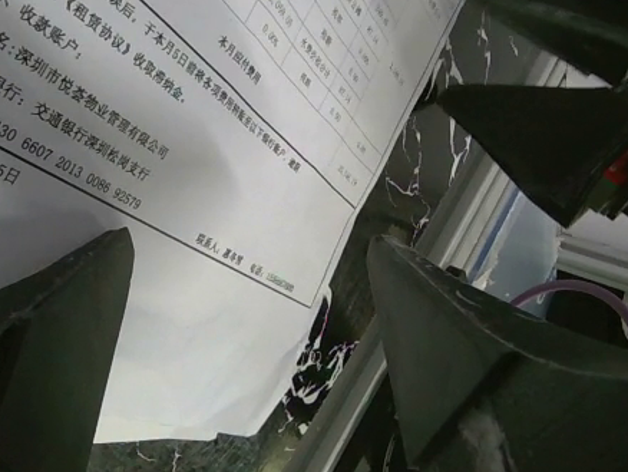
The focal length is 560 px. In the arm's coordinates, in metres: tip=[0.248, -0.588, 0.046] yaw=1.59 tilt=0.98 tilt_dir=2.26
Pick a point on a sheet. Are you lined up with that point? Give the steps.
Sheet: at (70, 32)
Where the gripper would land if lowered straight down: (178, 218)
Error right in the picture ≈ -0.031 m
Error up in the picture ≈ 0.056 m
Picture right, in the arm's axes = (cos(yaw), sin(yaw)) = (cos(1.59), sin(1.59)) = (-0.019, 1.000)
Picture up, in the arm's axes = (-sin(yaw), cos(yaw)) = (-1.000, -0.019)
Move = error right * picture right + error up * picture up = -0.031 * (-0.019, 1.000) + 0.056 * (-1.000, -0.019) = (-0.055, -0.032) m
Goal = tip + move = (0.248, -0.588) + (-0.055, -0.032) = (0.193, -0.620) m
Length of the move = sqrt((-0.055)^2 + (-0.032)^2) = 0.064 m
Lined up (within 0.02 m)? 0.064 >= 0.02, so no
